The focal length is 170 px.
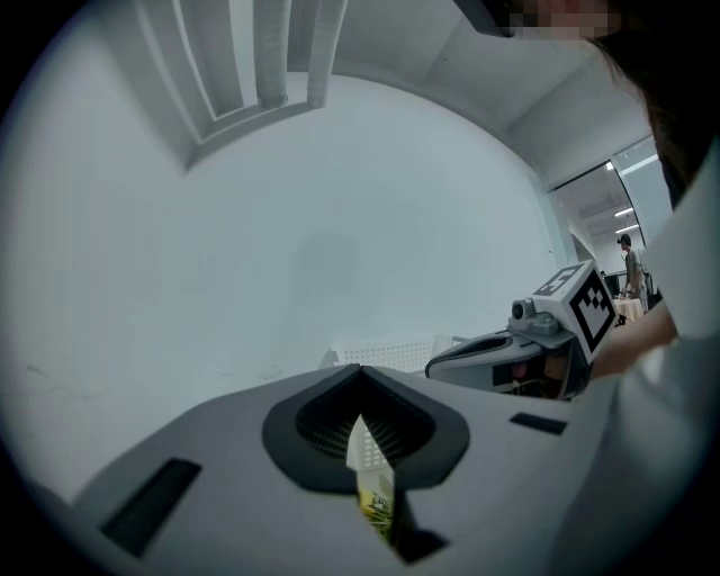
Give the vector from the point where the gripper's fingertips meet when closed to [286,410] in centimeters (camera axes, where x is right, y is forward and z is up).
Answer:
(-3.7, -5.5, 0.5)

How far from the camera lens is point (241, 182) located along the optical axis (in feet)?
1.516

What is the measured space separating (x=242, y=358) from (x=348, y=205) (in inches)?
22.44

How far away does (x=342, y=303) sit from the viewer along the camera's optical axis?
1.589ft

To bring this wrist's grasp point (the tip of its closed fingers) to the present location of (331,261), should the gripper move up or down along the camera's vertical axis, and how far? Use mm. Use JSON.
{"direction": "up", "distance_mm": 125}

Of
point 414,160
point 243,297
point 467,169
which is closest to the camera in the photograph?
point 243,297

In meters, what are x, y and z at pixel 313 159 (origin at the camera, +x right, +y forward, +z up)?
(-0.173, 0.531, 0.469)

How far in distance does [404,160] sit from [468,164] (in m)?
0.448

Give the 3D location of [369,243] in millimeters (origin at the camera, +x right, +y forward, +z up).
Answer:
(30, 528, 134)

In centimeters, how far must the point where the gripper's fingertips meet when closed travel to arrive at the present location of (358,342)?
38.4

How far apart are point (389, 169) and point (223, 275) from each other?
2.290 ft

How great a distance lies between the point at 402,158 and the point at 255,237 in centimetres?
66.2

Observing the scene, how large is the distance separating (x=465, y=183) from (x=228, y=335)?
114.0cm

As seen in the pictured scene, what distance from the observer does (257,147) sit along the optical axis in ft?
1.607

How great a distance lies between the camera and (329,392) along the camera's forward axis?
7.6 centimetres

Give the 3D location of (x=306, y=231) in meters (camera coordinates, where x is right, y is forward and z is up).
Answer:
(-0.163, 0.490, 0.166)

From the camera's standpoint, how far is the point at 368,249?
52.4 cm

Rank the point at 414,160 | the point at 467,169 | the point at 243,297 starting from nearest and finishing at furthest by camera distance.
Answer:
the point at 243,297 → the point at 414,160 → the point at 467,169

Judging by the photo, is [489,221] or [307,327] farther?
[489,221]

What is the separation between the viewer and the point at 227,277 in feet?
1.380

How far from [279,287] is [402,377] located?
0.445 m

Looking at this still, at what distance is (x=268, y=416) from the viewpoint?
0.048 m

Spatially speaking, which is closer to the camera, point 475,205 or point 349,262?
point 349,262

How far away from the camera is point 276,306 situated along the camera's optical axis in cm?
44.3

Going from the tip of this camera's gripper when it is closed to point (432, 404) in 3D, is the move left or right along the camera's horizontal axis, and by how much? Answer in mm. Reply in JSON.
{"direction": "right", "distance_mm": 22}

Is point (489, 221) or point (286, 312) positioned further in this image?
point (489, 221)

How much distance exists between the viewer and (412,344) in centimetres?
51.1
